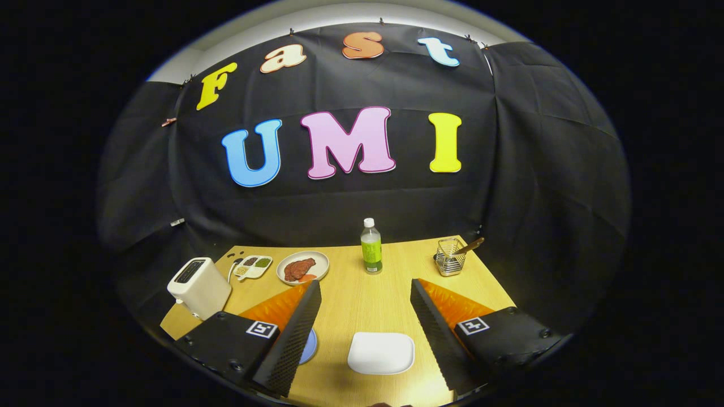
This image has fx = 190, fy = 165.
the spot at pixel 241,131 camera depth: 24.6 in
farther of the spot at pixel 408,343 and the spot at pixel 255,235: the spot at pixel 255,235
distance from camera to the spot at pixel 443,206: 31.9 in
